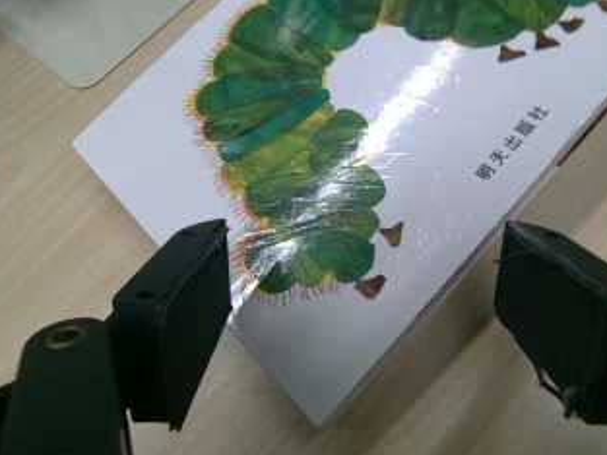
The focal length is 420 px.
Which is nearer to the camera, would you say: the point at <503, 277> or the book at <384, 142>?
the point at <503, 277>
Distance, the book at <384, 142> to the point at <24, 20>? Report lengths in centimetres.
22.1 centimetres
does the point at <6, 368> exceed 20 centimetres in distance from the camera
no
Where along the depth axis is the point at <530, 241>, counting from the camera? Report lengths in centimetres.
7.9 centimetres
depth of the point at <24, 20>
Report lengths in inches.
9.0 inches
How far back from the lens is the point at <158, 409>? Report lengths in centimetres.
6.8 centimetres
